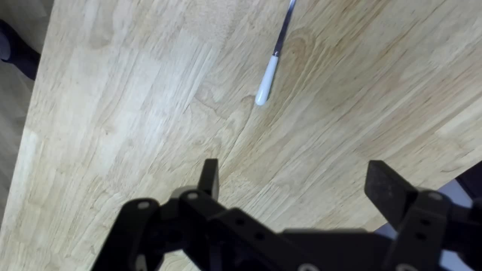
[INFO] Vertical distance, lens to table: 314 millimetres
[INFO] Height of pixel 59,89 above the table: 0 millimetres
